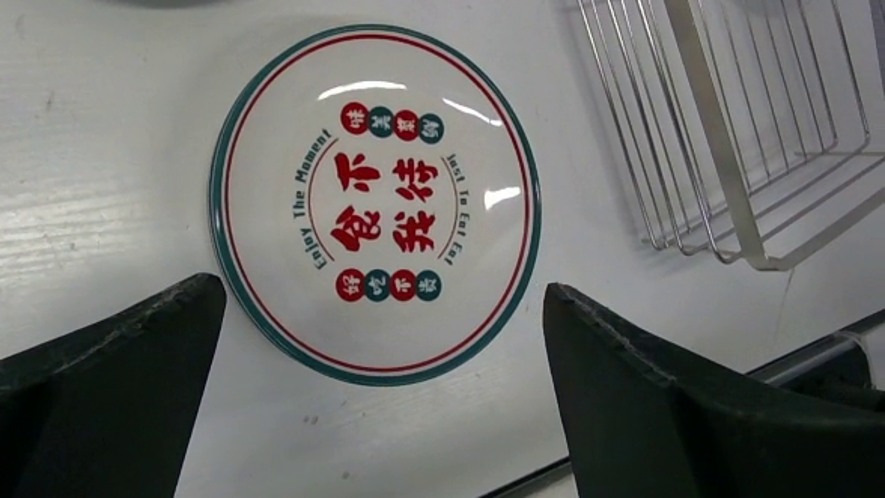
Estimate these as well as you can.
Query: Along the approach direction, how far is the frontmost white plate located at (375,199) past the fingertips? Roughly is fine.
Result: Roughly 0.15 meters.
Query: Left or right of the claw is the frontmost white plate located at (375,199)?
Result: That's left.
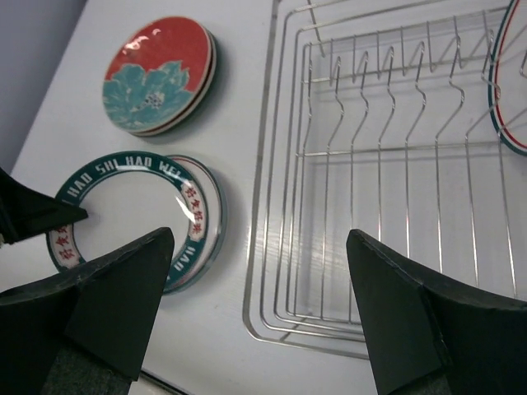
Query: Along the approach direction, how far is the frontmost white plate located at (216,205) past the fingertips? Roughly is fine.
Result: Roughly 0.18 meters.
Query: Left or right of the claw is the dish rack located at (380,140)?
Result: That's right.
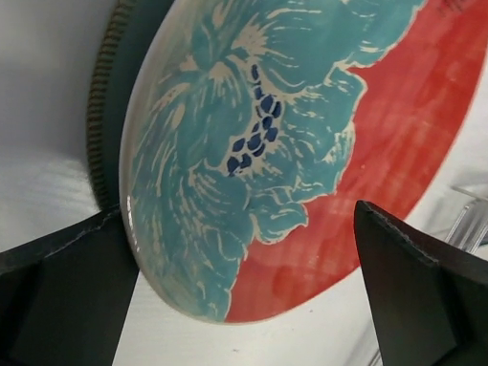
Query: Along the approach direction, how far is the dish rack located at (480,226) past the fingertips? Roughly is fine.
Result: Roughly 0.12 meters.
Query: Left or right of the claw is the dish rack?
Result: That's right.
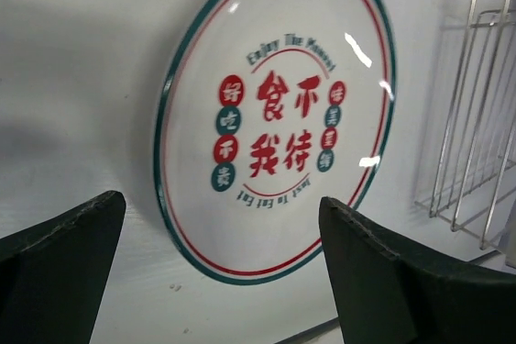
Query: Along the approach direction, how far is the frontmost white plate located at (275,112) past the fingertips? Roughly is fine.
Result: Roughly 0.09 meters.
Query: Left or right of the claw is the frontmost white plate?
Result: That's right.
